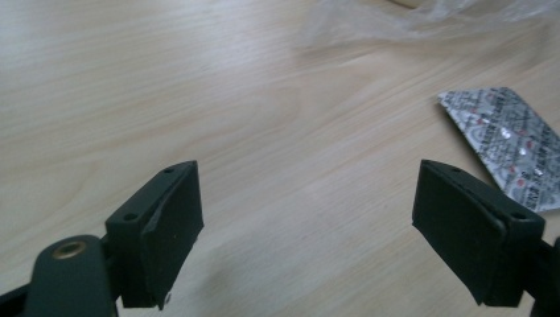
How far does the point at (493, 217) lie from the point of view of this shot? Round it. Close to 7 centimetres.
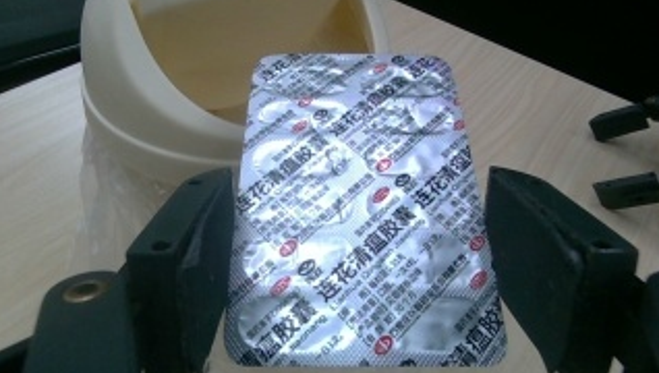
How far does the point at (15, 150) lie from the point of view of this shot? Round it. Close to 33 centimetres.
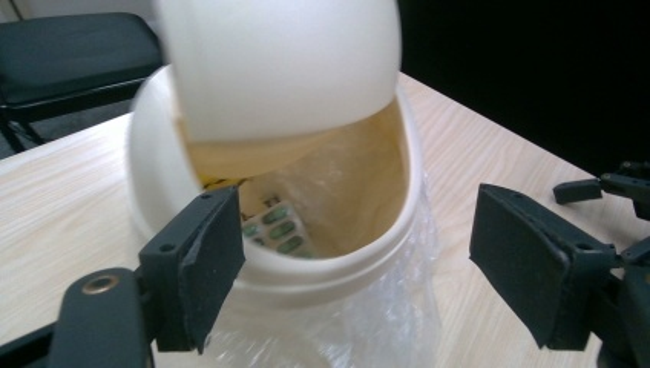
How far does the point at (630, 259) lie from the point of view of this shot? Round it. Close to 26 centimetres.
